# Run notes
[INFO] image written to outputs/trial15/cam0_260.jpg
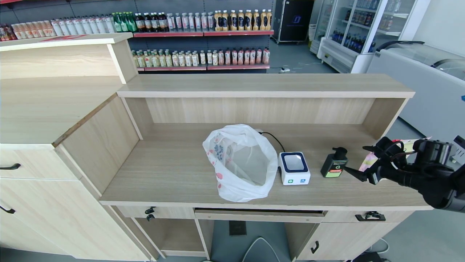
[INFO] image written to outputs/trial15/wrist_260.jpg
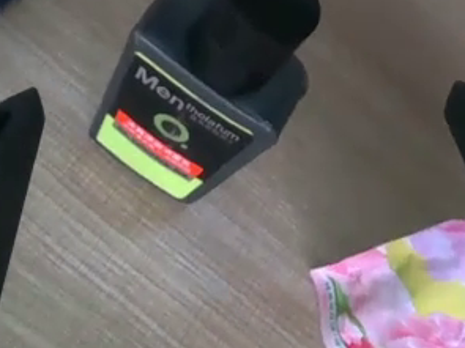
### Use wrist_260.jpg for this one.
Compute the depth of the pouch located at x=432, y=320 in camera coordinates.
approx. 7.6 in

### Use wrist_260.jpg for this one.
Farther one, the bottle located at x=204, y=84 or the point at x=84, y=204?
the point at x=84, y=204

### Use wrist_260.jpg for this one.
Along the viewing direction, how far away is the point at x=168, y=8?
approx. 6.6 in

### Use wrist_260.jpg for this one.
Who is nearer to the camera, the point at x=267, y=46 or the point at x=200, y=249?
the point at x=267, y=46

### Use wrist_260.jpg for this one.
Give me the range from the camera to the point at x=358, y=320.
approx. 9.4 in

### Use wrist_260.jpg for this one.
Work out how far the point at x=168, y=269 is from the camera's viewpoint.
approx. 9.5 in

